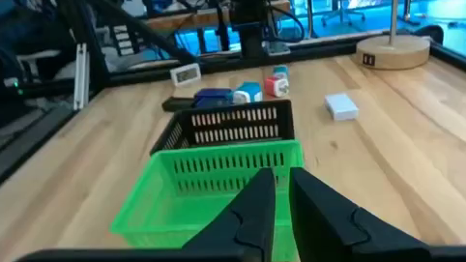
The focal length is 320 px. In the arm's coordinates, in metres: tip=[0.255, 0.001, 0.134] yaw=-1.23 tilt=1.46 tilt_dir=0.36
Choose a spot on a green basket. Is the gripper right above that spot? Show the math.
Green basket: at (193, 178)
Where the gripper would land: below the image
Error right in the image ≈ -0.097 m
Error up in the image ≈ 0.188 m
Image right, in the arm's axes = (cos(yaw), sin(yaw)) = (cos(-1.23), sin(-1.23)) = (0.334, -0.942)
Image up, in the arm's axes = (-sin(yaw), cos(yaw)) = (0.942, 0.334)
Move = error right × image right + error up × image up = -0.097 × (0.334, -0.942) + 0.188 × (0.942, 0.334) = (0.145, 0.154) m
New position = tip + move = (0.255, 0.001) + (0.145, 0.154) = (0.400, 0.155) m
Distance to move = √(0.145² + 0.154²) = 0.212 m
Lined up (within 0.02 m)? 0.212 ≥ 0.02, so no
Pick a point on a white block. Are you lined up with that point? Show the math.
White block: at (341, 107)
Where the gripper would land: below the image
Error right in the image ≈ 0.095 m
Error up in the image ≈ 0.338 m
Image right, in the arm's axes = (cos(yaw), sin(yaw)) = (cos(-1.23), sin(-1.23)) = (0.334, -0.942)
Image up, in the arm's axes = (-sin(yaw), cos(yaw)) = (0.942, 0.334)
Move = error right × image right + error up × image up = 0.095 × (0.334, -0.942) + 0.338 × (0.942, 0.334) = (0.350, 0.023) m
New position = tip + move = (0.255, 0.001) + (0.350, 0.023) = (0.605, 0.024) m
Distance to move = √(0.350² + 0.023²) = 0.351 m
Lined up (within 0.02 m)? 0.351 ≥ 0.02, so no
